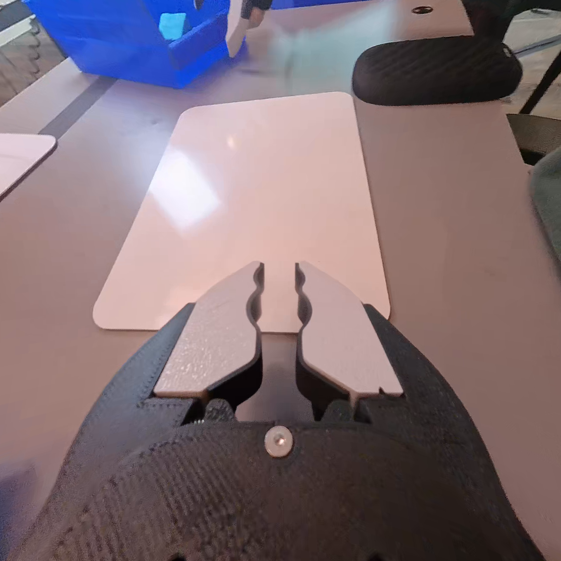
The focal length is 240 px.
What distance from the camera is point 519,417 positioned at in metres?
0.13

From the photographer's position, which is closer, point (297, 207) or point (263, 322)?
point (263, 322)

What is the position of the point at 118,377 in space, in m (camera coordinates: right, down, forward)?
(-0.045, 0.027, 0.066)

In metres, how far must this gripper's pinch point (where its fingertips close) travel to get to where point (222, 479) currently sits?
0.11

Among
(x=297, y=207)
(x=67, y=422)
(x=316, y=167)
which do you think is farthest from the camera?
(x=316, y=167)

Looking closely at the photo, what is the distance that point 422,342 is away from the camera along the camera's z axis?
0.508 ft

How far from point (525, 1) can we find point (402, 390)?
51.8cm

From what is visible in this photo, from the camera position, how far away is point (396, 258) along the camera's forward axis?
0.19m

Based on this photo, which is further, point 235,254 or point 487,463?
point 235,254

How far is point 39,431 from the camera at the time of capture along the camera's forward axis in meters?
0.15

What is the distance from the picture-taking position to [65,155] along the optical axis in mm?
312

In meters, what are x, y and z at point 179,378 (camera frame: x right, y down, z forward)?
(-0.029, 0.028, 0.067)

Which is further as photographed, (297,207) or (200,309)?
(297,207)

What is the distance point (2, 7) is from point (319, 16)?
184.3 centimetres

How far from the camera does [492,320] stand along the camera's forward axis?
0.514 feet

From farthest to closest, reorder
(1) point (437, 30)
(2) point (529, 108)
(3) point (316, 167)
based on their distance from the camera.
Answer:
1. (2) point (529, 108)
2. (1) point (437, 30)
3. (3) point (316, 167)

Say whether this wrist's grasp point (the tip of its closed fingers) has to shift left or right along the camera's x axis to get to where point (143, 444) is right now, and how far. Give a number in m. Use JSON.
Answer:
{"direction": "left", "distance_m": 0.030}

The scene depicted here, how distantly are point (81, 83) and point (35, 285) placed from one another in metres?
0.44

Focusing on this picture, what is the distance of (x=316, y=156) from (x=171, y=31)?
41.6cm

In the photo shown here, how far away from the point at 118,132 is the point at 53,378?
0.32m

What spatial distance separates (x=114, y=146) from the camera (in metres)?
0.31

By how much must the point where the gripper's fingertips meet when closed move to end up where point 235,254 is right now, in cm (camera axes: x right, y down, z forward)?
(-3.9, -1.4, 6.0)

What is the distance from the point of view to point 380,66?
291 mm

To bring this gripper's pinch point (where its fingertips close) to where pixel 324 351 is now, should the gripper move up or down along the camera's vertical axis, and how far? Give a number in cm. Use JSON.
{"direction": "down", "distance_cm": 3.1}

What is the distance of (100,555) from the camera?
3.6cm

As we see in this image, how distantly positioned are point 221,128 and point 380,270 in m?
0.27

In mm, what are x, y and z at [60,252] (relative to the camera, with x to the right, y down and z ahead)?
(-213, -27, 228)
